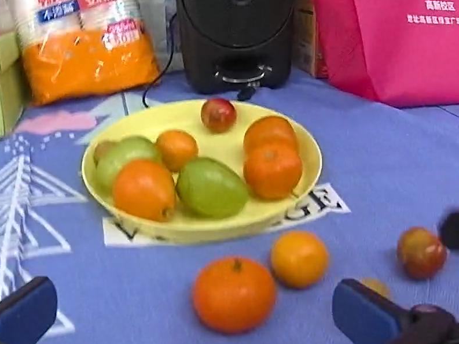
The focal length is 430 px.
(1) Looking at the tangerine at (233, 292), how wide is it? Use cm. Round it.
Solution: My estimate is 4 centimetres.
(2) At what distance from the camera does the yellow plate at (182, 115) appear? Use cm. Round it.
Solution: 40 centimetres.
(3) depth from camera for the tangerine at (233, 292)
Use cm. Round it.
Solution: Roughly 20 centimetres from the viewpoint.
